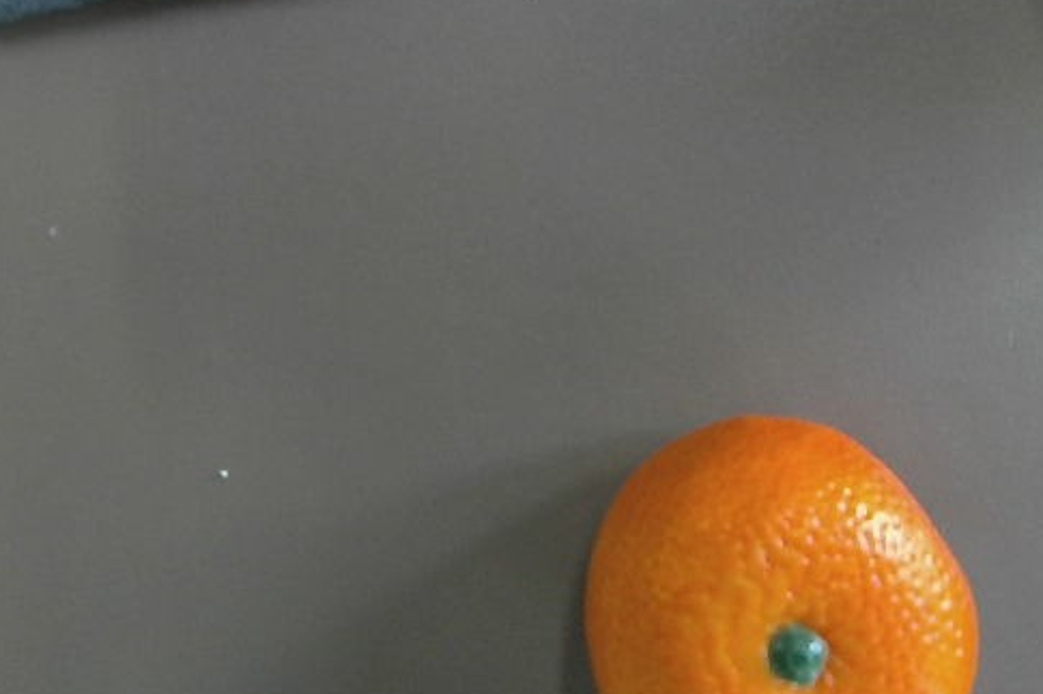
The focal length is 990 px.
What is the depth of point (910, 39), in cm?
22.9
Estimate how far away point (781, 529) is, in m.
0.17
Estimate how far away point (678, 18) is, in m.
0.23
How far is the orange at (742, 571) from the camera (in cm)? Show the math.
Actual size ≈ 6.7 cm
Opposite edges: (590, 571), (962, 571)
Size in the image = 962 - 590 = 372 px
Distance = focal length · actual size / size in the image = 990 · 6.7 / 372 = 17.8 cm
